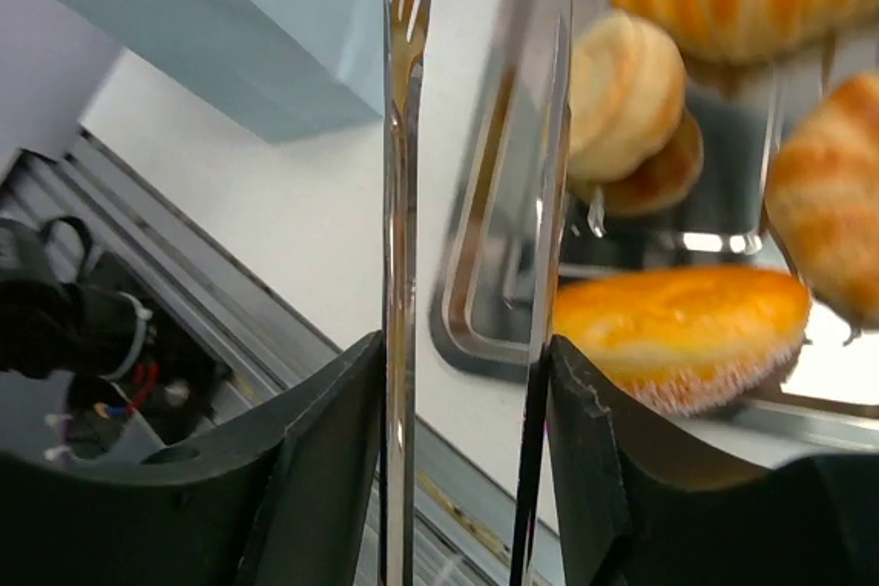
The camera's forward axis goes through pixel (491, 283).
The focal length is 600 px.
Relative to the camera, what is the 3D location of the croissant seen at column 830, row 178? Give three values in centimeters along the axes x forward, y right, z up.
(24.8, 14.1, 4.4)
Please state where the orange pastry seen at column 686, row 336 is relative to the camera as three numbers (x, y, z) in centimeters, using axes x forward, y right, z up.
(24.0, 7.8, -2.1)
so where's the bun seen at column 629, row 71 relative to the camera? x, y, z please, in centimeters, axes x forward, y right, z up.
(27.6, 6.4, 9.8)
